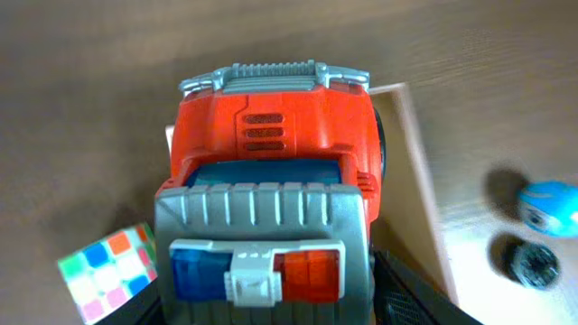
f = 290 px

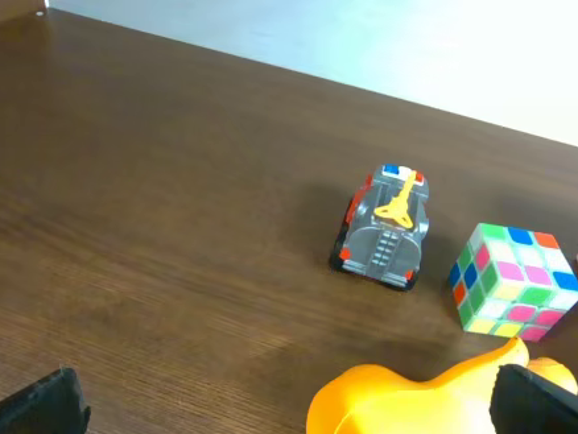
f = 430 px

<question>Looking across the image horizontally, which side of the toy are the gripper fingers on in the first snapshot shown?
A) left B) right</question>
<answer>A</answer>
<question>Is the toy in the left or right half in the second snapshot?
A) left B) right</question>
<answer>B</answer>
